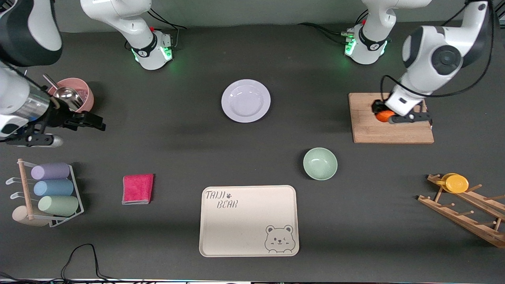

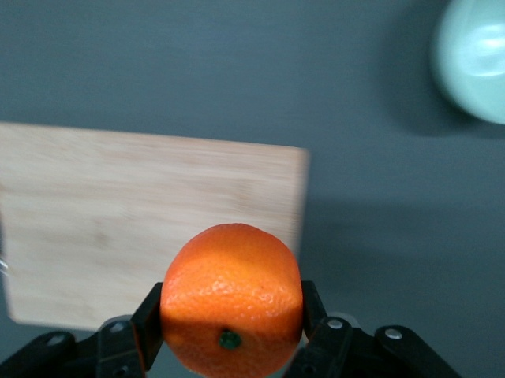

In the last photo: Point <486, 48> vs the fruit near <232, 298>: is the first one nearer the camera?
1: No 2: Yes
1
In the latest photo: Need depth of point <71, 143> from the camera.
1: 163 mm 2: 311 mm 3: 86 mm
2
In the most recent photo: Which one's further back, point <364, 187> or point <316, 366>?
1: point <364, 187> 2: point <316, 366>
1
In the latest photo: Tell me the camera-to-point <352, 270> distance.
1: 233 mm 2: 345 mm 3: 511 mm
2
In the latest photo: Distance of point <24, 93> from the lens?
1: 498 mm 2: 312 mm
2
